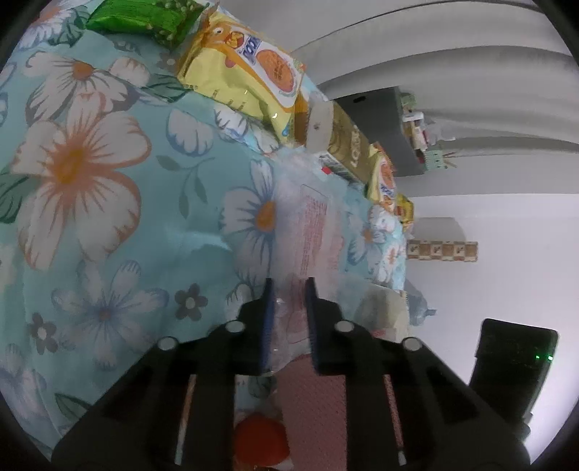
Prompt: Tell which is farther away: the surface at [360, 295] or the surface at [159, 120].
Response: surface at [360, 295]

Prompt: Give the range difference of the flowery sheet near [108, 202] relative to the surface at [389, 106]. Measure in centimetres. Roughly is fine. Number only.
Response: -76

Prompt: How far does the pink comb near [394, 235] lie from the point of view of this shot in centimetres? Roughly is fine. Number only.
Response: pink comb not visible

